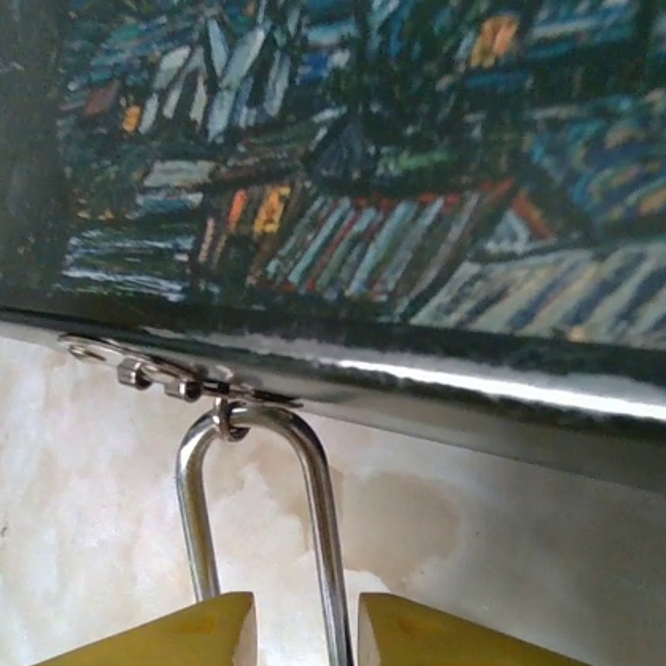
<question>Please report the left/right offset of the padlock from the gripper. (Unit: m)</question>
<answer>0.011 meters to the left</answer>
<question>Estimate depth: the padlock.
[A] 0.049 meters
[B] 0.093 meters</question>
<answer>[B] 0.093 meters</answer>
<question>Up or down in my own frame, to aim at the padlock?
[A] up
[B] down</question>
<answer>[A] up</answer>
